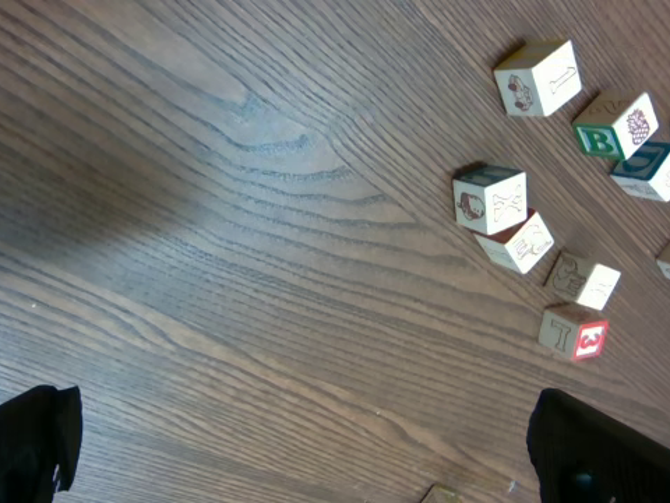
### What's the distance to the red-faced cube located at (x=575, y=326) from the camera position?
Roughly 326 mm

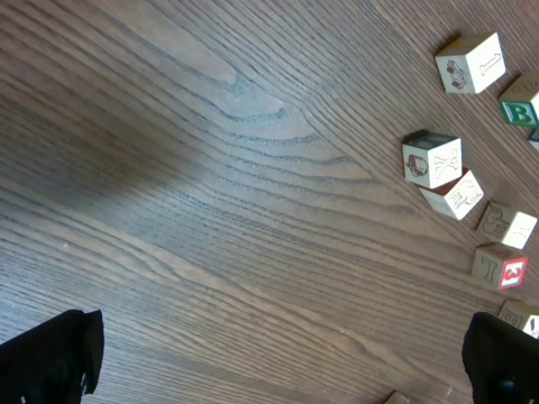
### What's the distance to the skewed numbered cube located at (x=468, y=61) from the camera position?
Roughly 244 mm

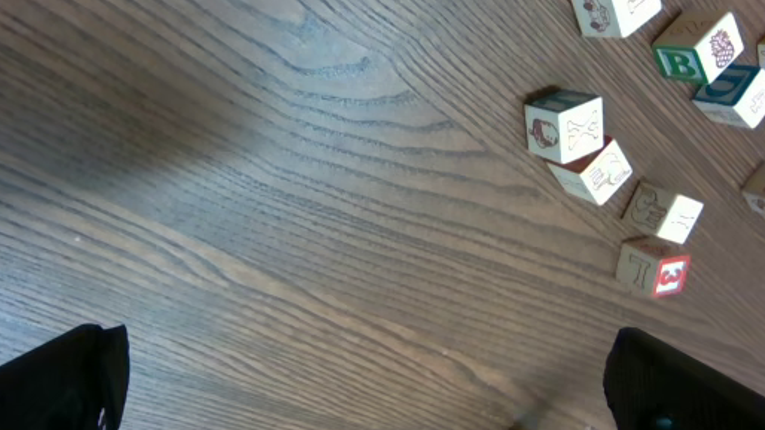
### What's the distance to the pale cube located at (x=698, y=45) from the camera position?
Roughly 275 mm

